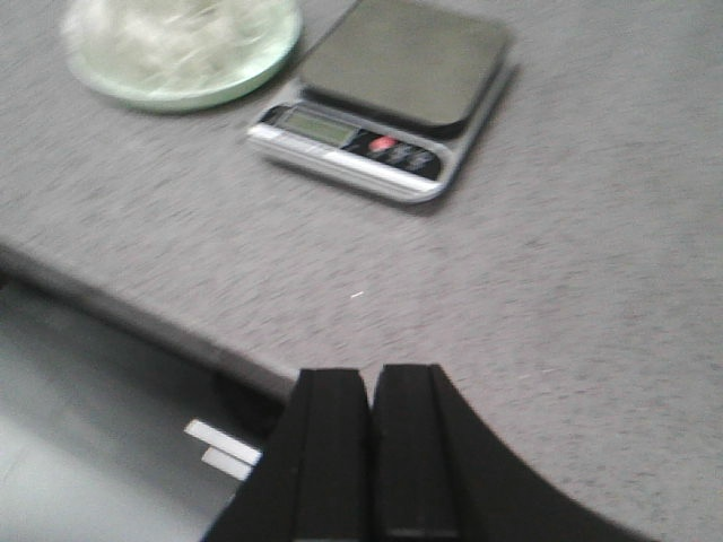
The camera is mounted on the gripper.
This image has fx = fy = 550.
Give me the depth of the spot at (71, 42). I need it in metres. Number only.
0.456

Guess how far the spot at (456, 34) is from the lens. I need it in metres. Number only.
0.445

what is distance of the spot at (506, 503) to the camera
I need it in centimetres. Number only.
7.0

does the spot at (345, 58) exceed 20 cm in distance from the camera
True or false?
true

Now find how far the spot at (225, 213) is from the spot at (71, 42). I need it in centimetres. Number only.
22.0

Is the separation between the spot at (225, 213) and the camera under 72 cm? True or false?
true

